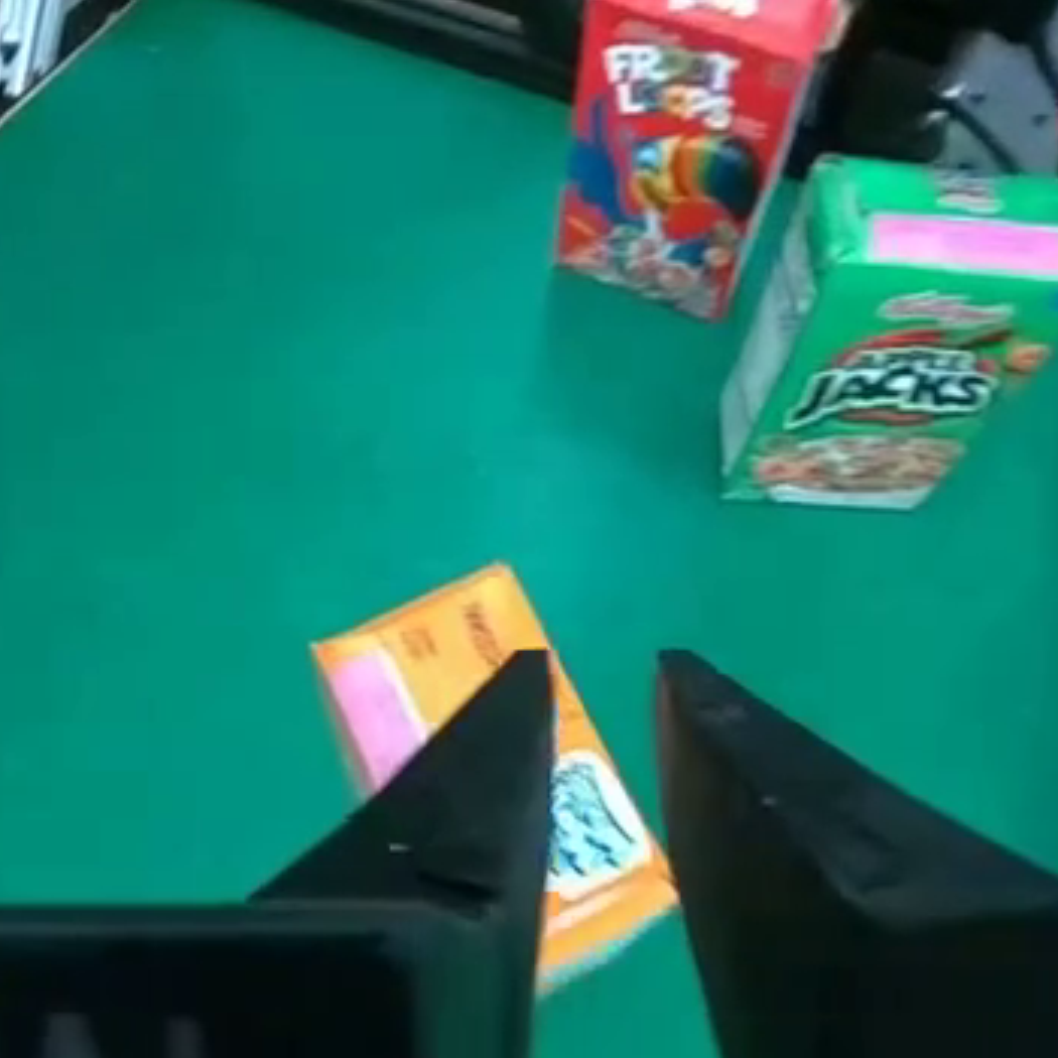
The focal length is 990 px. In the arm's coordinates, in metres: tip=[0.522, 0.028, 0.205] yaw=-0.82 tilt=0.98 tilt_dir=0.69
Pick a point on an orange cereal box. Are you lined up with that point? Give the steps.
Orange cereal box: pixel (451, 660)
Spot straight below the gripper: (502, 1016)
Offset right in the image ≈ -0.019 m
Offset up in the image ≈ 0.040 m
Image right, in the arm's axes = (cos(yaw), sin(yaw)) = (cos(-0.82), sin(-0.82)) = (0.682, -0.731)
Image up, in the arm's axes = (-sin(yaw), cos(yaw)) = (0.731, 0.682)
Move = offset right * image right + offset up * image up = -0.019 * (0.682, -0.731) + 0.040 * (0.731, 0.682) = (0.016, 0.041) m
New position = tip + move = (0.522, 0.028) + (0.016, 0.041) = (0.538, 0.069) m
Distance to move = sqrt(0.016^2 + 0.041^2) = 0.044 m
Lined up (within 0.02 m)? 0.044 >= 0.02, so no
